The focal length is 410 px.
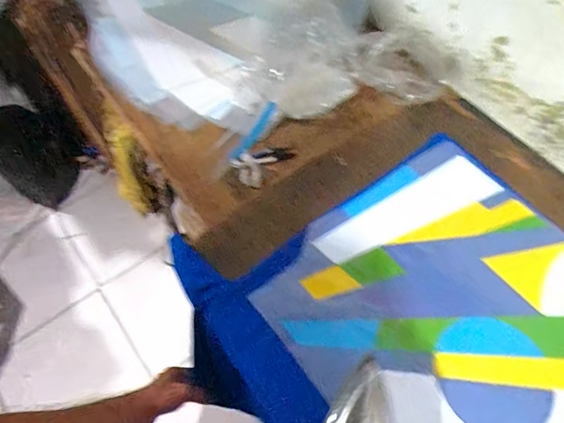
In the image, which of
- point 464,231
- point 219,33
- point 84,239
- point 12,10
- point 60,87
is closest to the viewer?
point 464,231

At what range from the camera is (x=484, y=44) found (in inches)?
31.01

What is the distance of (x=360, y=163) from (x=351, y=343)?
338 mm

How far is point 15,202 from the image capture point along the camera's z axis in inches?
64.38

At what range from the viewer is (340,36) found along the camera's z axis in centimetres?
90.1

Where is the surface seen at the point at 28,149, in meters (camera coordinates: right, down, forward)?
(-1.082, -0.266, 1.762)

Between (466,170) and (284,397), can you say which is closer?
(284,397)

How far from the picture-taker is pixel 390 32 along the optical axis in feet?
2.74

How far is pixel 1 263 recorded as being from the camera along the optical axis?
5.153 ft

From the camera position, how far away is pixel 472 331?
1.928 feet

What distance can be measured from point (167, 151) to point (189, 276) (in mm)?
319

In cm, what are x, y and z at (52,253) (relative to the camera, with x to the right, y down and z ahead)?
(-86.3, 15.9, 155.7)

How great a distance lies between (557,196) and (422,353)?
0.38 metres

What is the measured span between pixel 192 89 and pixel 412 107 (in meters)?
0.45

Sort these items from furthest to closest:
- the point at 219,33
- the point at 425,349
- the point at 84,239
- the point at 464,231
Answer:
the point at 84,239, the point at 219,33, the point at 464,231, the point at 425,349

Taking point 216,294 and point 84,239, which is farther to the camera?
point 84,239

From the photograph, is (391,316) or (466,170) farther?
(466,170)

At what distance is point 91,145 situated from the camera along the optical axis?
64.57 inches

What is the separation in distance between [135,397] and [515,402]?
503 mm

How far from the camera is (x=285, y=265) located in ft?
2.05

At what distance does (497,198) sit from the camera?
69.7cm

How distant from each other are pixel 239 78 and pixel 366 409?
25.68 inches

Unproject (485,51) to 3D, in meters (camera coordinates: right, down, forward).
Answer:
(0.392, -0.308, 0.797)
